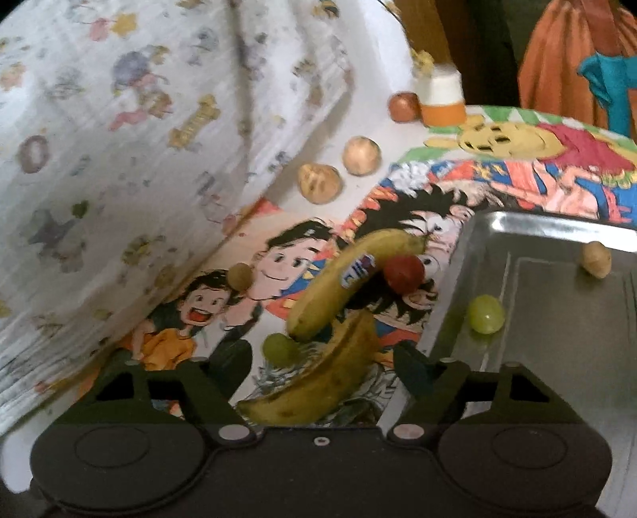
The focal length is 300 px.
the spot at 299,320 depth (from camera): 20.4 cm
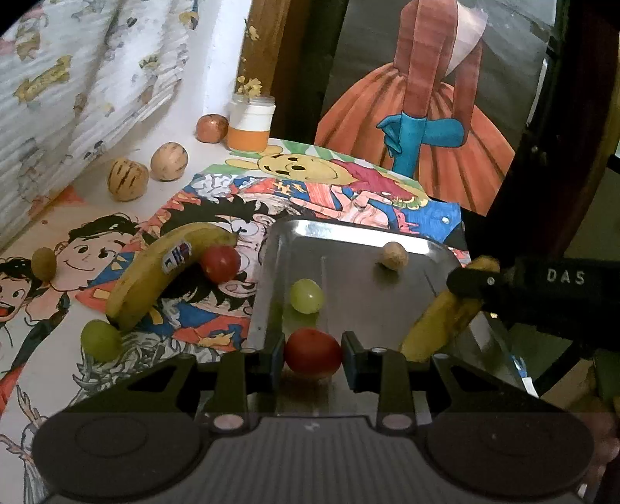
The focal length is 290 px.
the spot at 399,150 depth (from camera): 73.7 cm
